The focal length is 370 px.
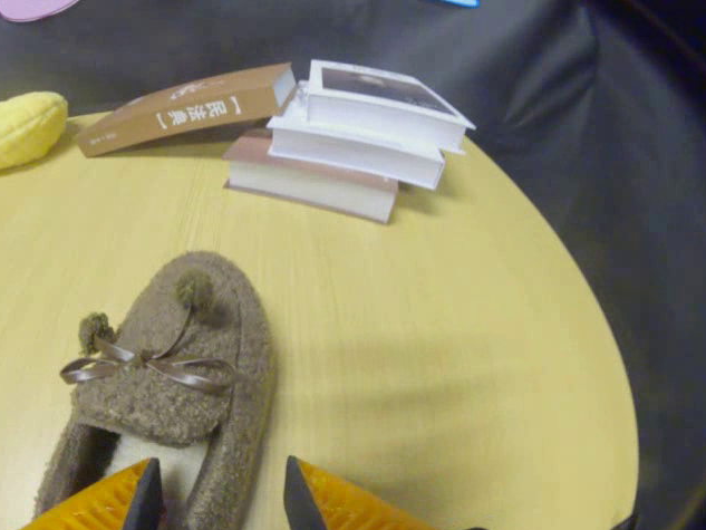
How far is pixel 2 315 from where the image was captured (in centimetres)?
18.1

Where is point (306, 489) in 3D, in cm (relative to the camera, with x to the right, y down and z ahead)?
(-1.1, 9.3, 11.0)

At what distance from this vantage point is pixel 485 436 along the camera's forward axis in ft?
0.729

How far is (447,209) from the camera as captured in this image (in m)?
0.394

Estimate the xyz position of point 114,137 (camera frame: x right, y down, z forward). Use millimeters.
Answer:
(-249, -182, 331)

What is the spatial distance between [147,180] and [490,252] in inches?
14.07

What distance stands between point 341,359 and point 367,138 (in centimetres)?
22.1

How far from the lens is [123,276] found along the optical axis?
236mm

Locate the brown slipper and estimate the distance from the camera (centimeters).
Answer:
(165, 402), 12.5 centimeters

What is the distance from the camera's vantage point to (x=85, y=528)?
5.7cm

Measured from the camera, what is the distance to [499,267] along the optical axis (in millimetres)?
349

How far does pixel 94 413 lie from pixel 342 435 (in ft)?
0.469

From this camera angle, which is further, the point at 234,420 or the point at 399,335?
the point at 399,335

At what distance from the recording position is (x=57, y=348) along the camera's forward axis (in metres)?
0.180

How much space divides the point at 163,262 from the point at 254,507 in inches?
8.29

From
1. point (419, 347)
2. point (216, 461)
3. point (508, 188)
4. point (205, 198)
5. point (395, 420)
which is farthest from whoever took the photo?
point (508, 188)

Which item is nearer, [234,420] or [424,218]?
[234,420]

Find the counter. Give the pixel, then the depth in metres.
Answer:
[455, 357], 0.260 metres

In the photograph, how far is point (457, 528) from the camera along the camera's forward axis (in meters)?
0.171
